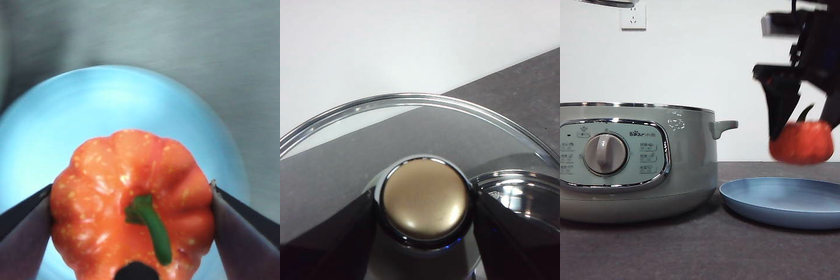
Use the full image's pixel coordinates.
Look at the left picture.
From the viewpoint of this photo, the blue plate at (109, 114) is twenty-four centimetres away.
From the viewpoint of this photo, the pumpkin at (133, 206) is ten centimetres away.
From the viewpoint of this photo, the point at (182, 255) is ten centimetres away.
